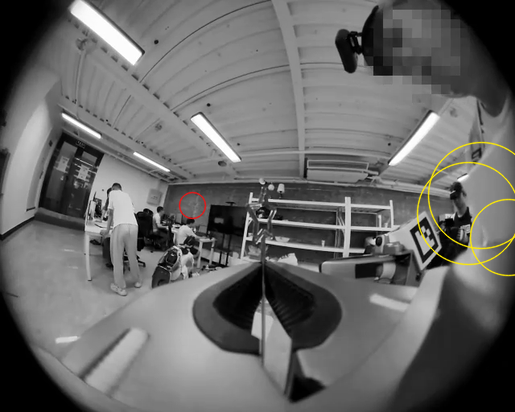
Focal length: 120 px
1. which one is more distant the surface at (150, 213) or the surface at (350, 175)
the surface at (150, 213)
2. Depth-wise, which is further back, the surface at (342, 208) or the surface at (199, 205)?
the surface at (199, 205)
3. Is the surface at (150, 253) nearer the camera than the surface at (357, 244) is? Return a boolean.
false
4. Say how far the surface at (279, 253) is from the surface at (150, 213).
approx. 372 cm
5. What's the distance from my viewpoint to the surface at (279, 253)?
approx. 274 cm
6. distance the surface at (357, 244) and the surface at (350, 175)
approx. 155 cm
